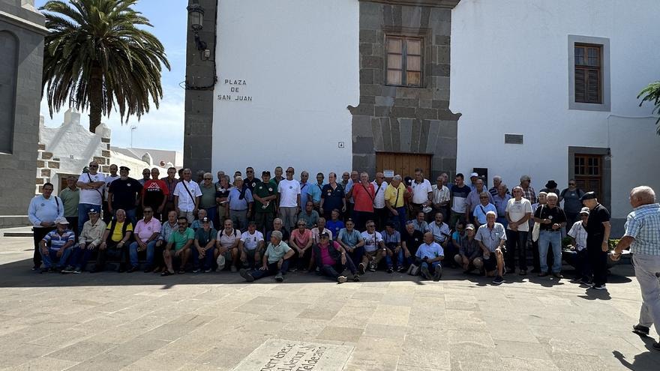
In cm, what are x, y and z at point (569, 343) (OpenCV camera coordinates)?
(229, 152, 420)

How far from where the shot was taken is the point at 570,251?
7.91 meters

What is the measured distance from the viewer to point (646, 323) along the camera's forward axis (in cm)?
452

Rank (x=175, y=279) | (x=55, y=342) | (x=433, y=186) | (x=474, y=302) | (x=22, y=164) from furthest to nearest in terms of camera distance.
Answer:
(x=22, y=164)
(x=433, y=186)
(x=175, y=279)
(x=474, y=302)
(x=55, y=342)

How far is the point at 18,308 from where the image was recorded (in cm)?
521

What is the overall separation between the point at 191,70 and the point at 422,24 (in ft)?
18.2

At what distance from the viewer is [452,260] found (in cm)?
846

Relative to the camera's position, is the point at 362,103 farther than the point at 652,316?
Yes

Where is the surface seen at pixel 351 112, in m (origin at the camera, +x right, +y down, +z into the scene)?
(0.50, -1.70, 10.26)

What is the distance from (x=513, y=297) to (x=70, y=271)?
23.9ft

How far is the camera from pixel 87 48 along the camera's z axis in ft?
52.0

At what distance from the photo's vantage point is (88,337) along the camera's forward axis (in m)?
4.16

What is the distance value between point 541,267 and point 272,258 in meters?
4.76

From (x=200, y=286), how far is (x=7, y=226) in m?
11.7

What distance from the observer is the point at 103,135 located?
62.6ft

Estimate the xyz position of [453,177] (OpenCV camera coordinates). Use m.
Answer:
(2.93, -0.20, 10.40)

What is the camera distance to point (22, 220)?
14914 millimetres

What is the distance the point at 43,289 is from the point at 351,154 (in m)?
6.45

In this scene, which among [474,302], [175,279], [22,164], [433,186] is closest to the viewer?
[474,302]

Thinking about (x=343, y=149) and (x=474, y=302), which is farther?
(x=343, y=149)

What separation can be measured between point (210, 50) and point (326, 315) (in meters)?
7.27

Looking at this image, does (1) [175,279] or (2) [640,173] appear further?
(2) [640,173]

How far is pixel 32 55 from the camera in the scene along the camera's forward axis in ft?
50.1
